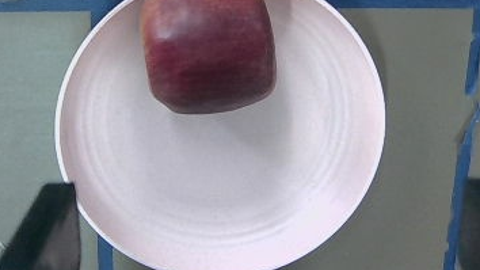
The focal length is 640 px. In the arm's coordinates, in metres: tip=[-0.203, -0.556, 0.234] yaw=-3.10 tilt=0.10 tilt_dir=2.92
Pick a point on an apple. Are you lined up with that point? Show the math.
Apple: pixel (205, 25)
Spot straight below the gripper: (220, 48)
Offset right in the picture ≈ -0.008 m
Offset up in the picture ≈ 0.011 m
Picture right, in the arm's axes = (cos(yaw), sin(yaw)) = (cos(-3.10), sin(-3.10)) = (-0.999, -0.042)
Picture up, in the arm's axes = (-sin(yaw), cos(yaw)) = (0.042, -0.999)
Move = offset right × picture right + offset up × picture up = -0.008 × (-0.999, -0.042) + 0.011 × (0.042, -0.999) = (0.008, -0.011) m
Goal = tip + move = (-0.203, -0.556) + (0.008, -0.011) = (-0.195, -0.567) m
Distance to move = √(0.008² + (-0.011)²) = 0.014 m
Lined up (within 0.02 m)? 0.014 < 0.02, so yes
